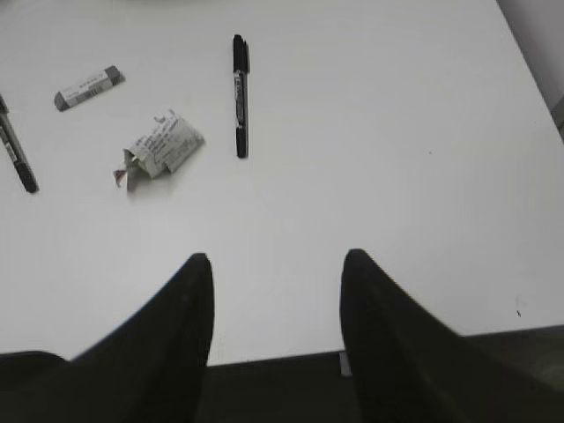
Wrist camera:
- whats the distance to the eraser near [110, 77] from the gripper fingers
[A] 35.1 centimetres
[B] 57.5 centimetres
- [A]
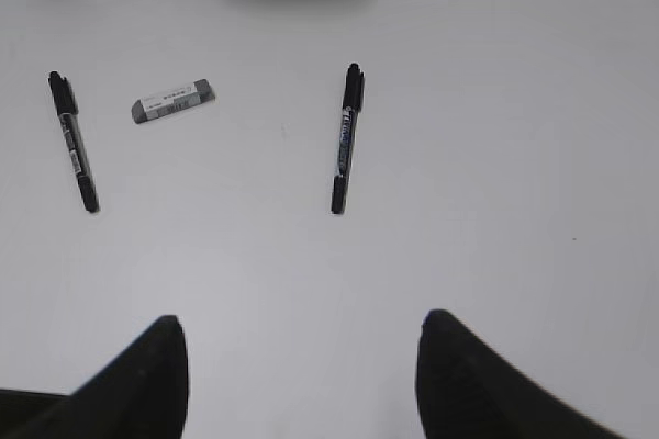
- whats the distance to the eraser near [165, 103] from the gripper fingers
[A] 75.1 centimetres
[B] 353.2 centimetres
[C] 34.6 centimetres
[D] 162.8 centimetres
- [C]
